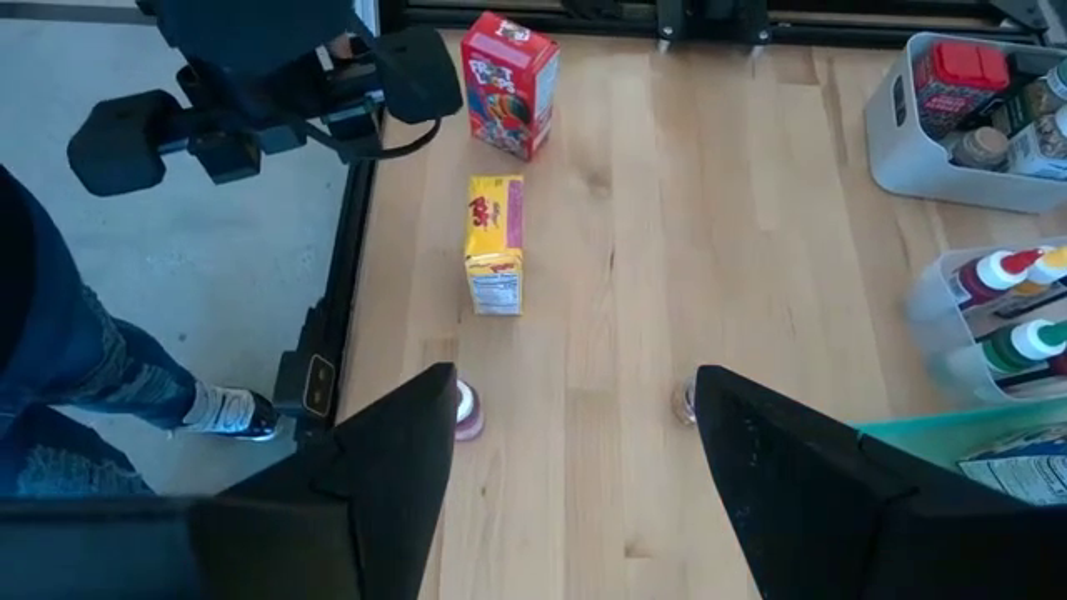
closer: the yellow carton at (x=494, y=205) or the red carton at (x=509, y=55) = yellow carton
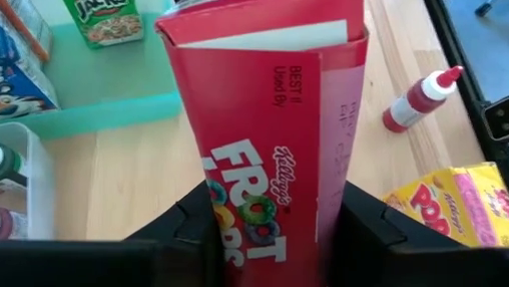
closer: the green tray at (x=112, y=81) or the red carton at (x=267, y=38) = red carton
